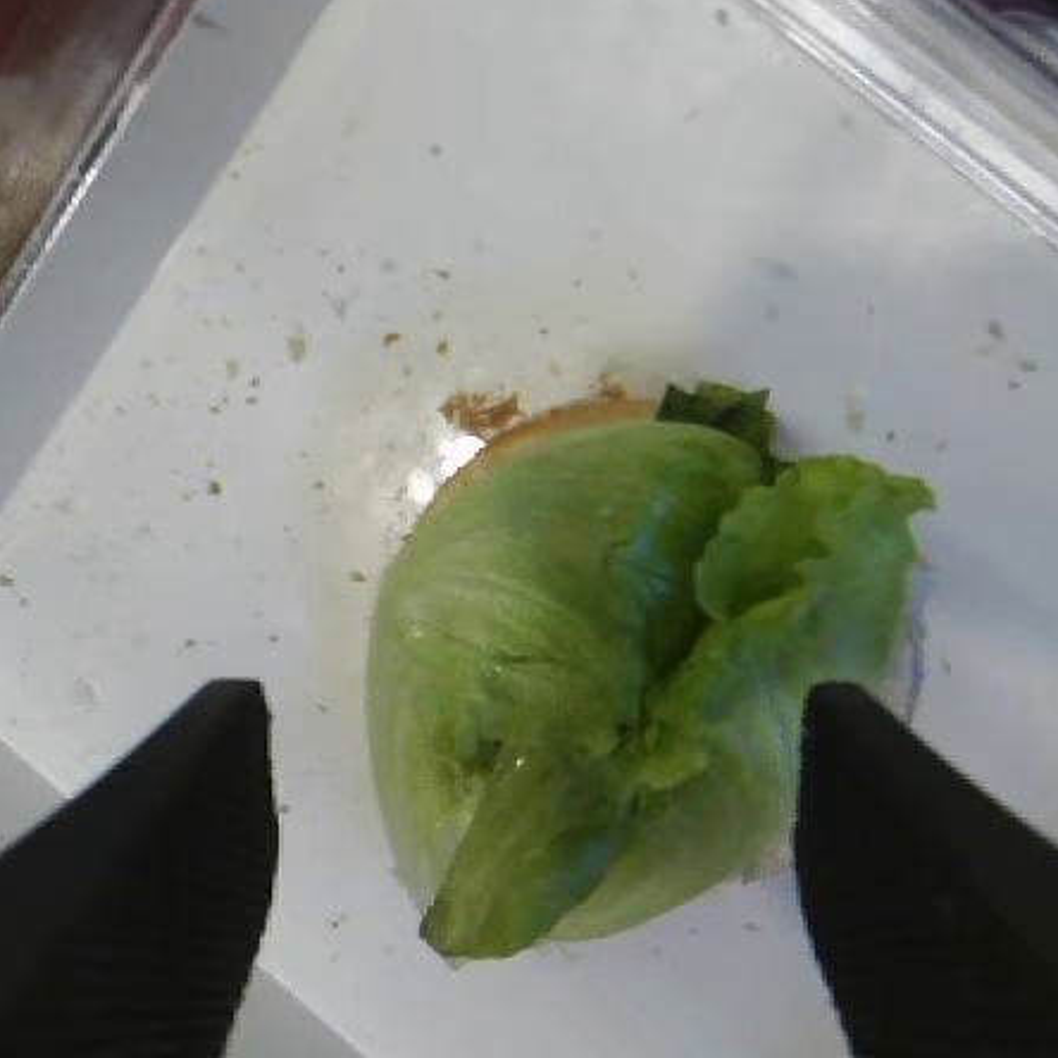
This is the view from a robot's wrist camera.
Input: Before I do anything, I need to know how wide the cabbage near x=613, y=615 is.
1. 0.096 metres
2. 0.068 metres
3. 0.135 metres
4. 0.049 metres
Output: 1. 0.096 metres
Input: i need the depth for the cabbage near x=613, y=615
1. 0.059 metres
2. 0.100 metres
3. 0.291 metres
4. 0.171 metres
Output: 4. 0.171 metres
